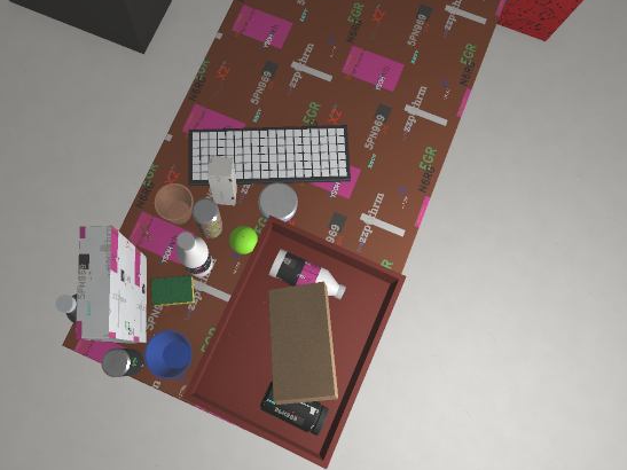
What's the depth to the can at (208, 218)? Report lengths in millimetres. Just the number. 1026
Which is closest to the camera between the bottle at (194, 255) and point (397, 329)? bottle at (194, 255)
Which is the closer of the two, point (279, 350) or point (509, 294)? point (279, 350)
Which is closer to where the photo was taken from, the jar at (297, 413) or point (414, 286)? jar at (297, 413)
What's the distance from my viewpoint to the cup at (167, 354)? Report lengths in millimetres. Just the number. 1085
